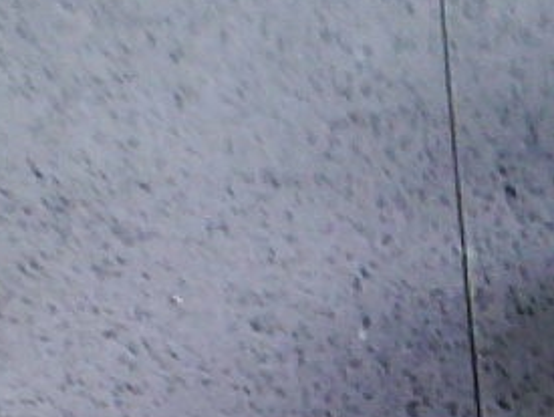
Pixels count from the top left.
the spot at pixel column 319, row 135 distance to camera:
0.277 metres
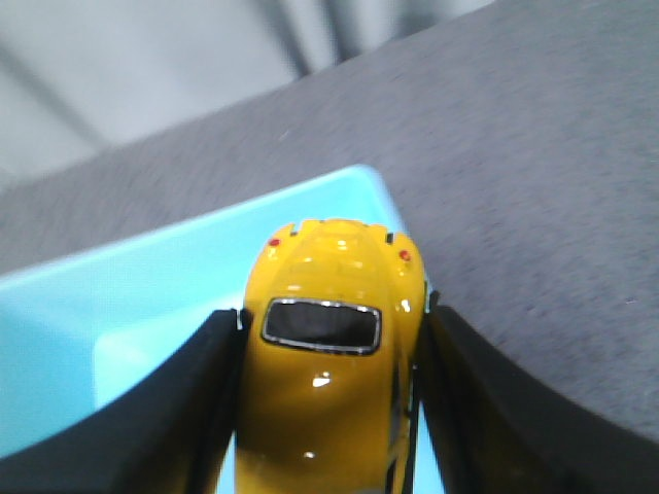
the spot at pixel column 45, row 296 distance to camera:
0.303 metres
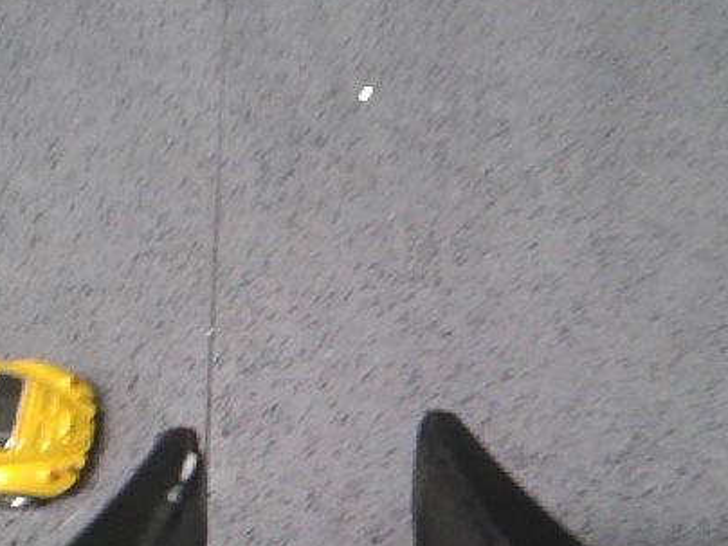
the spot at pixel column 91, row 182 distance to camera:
0.369 metres
